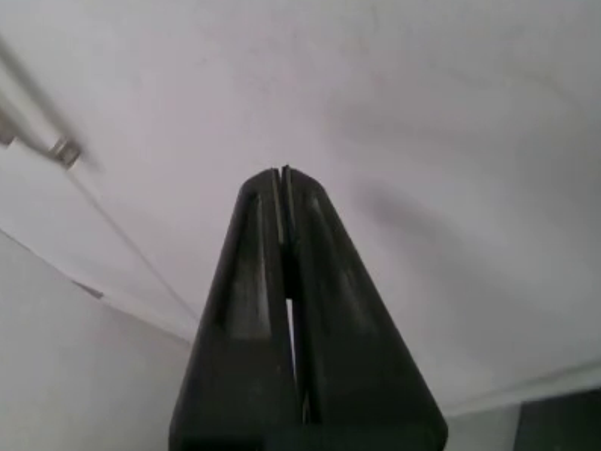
(1) What's the camera depth reading for the point at 491,143?
A) 28.3 cm B) 57.7 cm C) 6.8 cm D) 13.9 cm
Solution: D)
(2) The point at 277,143 and the point at 34,292: how much farther off is the second one?
A) 173.0 cm B) 78.9 cm C) 36.0 cm
Solution: B)
(3) Hey, which is nearer the camera, the point at 138,185 or the point at 149,62?
A) the point at 138,185 B) the point at 149,62
Solution: B)
